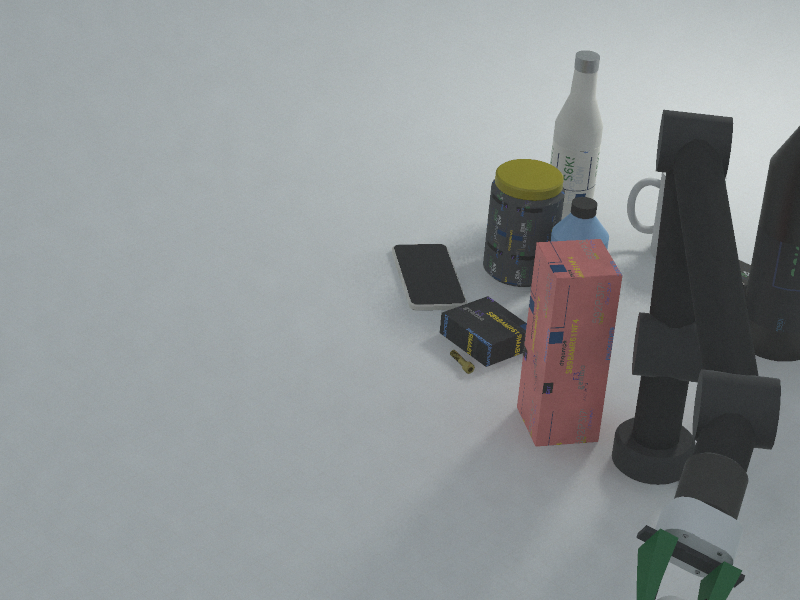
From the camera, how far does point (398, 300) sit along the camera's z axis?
2590 millimetres

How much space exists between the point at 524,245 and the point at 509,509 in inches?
17.61

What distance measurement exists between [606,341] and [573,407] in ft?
0.283

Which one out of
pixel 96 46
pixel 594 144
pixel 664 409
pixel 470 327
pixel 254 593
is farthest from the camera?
pixel 96 46

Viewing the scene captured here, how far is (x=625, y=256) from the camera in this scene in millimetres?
2718

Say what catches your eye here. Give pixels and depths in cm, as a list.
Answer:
- box (484, 330): 249.1 cm

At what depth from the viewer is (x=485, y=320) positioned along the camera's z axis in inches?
98.82

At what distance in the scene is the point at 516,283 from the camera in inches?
103.46

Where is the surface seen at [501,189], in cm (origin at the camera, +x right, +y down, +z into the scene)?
(12.0, -13.1, 258.5)

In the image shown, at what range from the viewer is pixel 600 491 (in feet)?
7.520

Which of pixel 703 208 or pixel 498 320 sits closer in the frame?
pixel 703 208

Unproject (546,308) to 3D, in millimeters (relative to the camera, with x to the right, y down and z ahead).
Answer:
(153, 9, 2283)

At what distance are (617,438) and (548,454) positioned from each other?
0.078 metres

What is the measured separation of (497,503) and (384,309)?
0.387 m

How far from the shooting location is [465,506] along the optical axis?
225.3 centimetres

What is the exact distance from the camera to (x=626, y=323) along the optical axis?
2.583 m

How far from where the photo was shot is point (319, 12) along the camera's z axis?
3280 mm

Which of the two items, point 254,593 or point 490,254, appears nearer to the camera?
point 254,593
